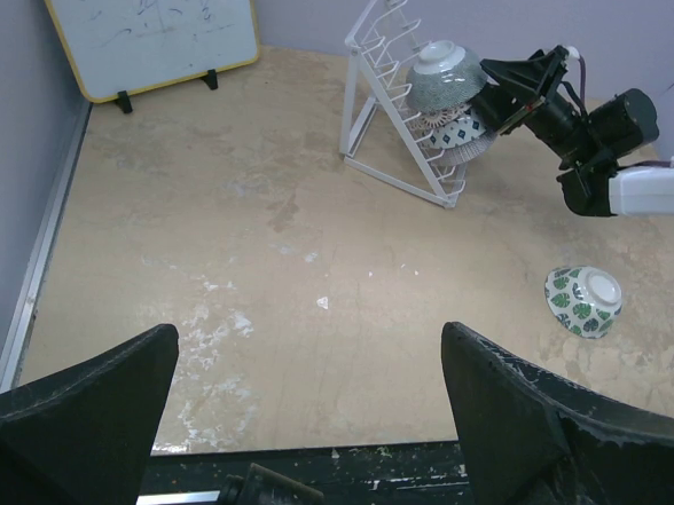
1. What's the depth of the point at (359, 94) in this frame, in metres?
0.825m
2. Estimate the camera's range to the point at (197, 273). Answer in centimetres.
57.4cm
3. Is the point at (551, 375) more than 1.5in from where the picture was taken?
yes
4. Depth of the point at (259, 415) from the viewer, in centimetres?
50.6cm
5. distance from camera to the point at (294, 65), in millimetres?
823mm
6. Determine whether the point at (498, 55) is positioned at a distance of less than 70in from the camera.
yes
